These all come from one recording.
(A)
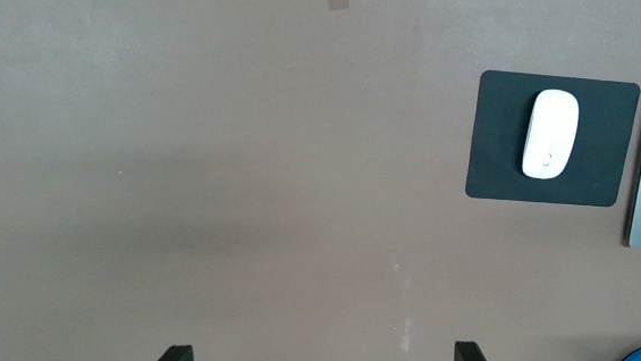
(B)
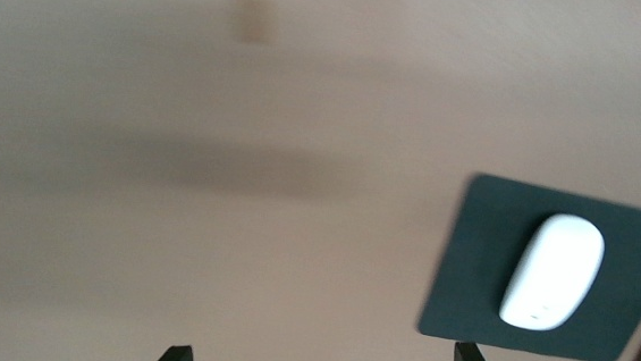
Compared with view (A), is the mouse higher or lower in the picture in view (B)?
lower
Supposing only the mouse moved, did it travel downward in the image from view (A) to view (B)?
yes
